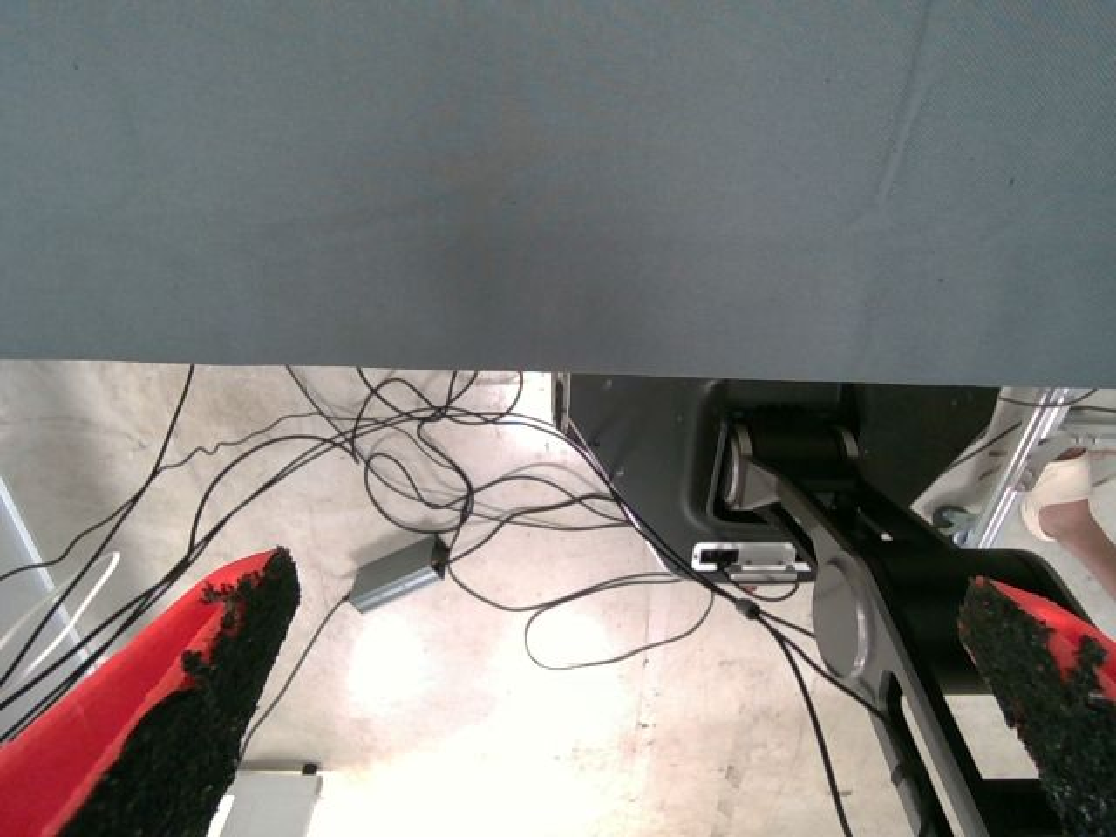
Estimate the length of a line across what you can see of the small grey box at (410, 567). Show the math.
Actual size ≈ 21.5 cm
Edges: (351, 594), (447, 552)
Size in pixels = √((447 − 351)² + (594 − 552)²) = 105 px
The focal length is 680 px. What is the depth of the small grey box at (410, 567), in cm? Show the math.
Distance = focal length × actual size / size in pixels = 680 × 21.5 / 105 = 139.2 cm
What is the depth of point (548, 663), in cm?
169.8
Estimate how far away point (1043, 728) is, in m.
0.080
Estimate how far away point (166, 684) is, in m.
0.069
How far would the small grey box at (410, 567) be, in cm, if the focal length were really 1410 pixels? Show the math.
Distance = focal length × actual size / size in pixels = 1410 × 21.5 / 105 = 288.7 cm
